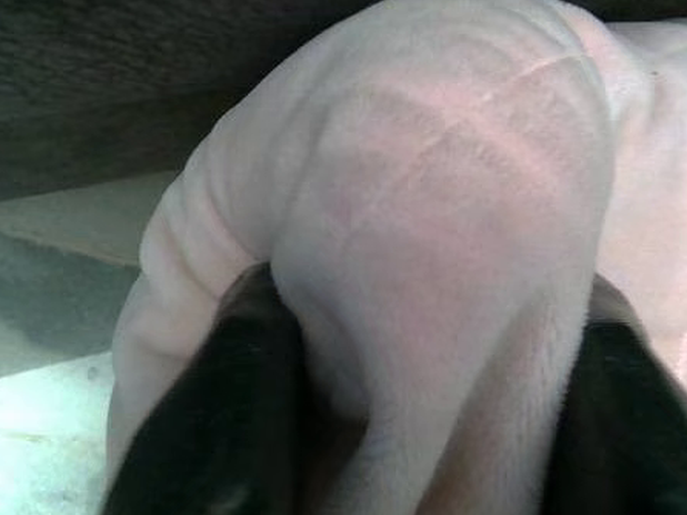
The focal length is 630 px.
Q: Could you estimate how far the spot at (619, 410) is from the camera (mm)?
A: 57 millimeters
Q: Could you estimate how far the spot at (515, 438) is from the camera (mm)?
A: 63 millimeters
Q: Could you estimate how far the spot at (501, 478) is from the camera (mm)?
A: 66 millimeters
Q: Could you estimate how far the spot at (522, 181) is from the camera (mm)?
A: 63 millimeters
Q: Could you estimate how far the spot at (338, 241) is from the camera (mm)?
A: 66 millimeters
